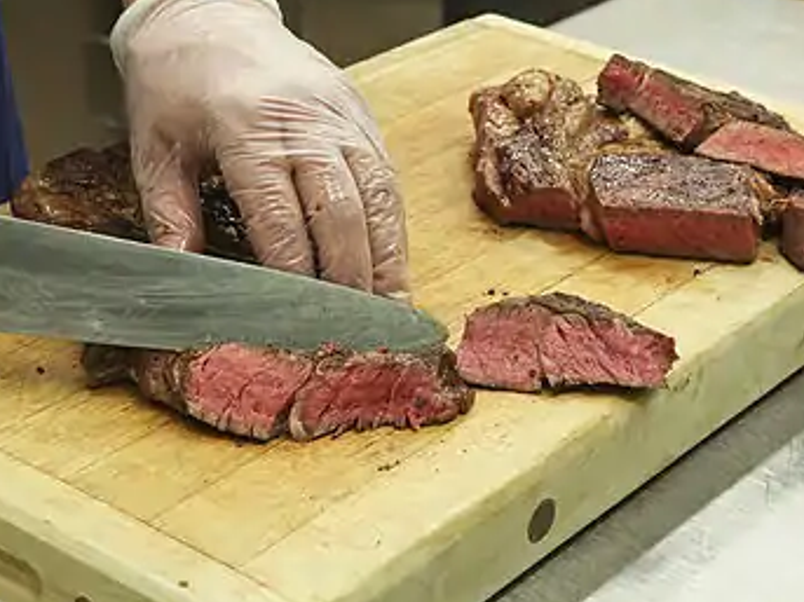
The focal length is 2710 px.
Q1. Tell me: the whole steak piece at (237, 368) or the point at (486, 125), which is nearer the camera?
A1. the whole steak piece at (237, 368)

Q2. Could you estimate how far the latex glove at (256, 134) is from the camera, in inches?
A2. ~52.6 inches

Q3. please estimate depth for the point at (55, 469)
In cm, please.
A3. ~123.8 centimeters

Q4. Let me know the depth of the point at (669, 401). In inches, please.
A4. ~51.8 inches

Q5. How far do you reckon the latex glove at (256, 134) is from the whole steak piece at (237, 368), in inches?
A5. ~5.2 inches

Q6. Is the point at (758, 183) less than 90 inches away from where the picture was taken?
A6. yes

